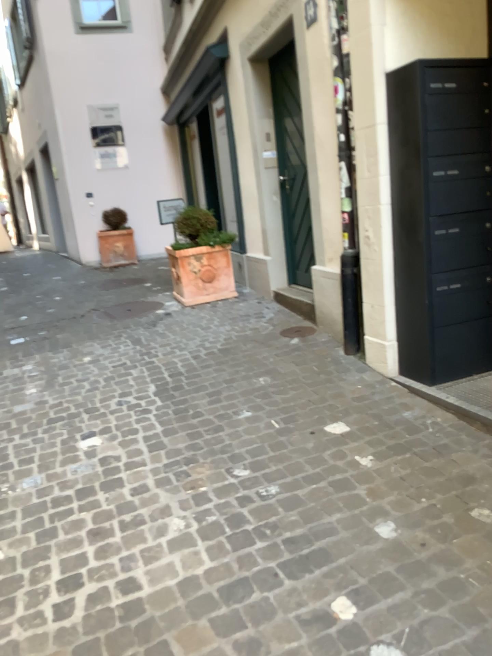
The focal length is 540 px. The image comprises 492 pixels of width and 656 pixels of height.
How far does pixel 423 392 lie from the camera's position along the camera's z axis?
117 inches

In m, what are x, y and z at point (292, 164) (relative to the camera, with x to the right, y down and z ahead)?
(0.40, -1.45, 4.80)

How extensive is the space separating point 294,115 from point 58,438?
329 cm

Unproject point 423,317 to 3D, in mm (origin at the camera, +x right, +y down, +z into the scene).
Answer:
(971, -46, 2965)

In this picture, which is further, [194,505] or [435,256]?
[435,256]

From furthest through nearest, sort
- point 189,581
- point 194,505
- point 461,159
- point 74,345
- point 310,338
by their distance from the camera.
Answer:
1. point 74,345
2. point 310,338
3. point 461,159
4. point 194,505
5. point 189,581

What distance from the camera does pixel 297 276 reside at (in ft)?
16.0

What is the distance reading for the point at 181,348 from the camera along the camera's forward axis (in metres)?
4.07

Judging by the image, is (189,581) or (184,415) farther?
(184,415)

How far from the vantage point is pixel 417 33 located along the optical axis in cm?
288

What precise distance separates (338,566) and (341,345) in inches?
81.5

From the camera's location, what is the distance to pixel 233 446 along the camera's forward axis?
2.66 metres

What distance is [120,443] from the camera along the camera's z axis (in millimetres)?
2762

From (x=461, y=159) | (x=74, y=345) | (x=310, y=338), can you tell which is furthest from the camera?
(x=74, y=345)

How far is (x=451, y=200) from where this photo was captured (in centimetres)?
284

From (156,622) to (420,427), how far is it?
155 centimetres

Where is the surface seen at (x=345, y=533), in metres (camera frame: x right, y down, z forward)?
(0.36, 0.76, 1.97)

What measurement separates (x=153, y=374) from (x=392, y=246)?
175 cm

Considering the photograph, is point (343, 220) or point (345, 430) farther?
point (343, 220)

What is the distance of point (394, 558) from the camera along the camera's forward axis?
6.00ft

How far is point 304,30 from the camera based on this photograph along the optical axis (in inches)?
135

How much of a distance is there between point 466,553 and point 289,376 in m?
1.70

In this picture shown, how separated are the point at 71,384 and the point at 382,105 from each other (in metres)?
2.56
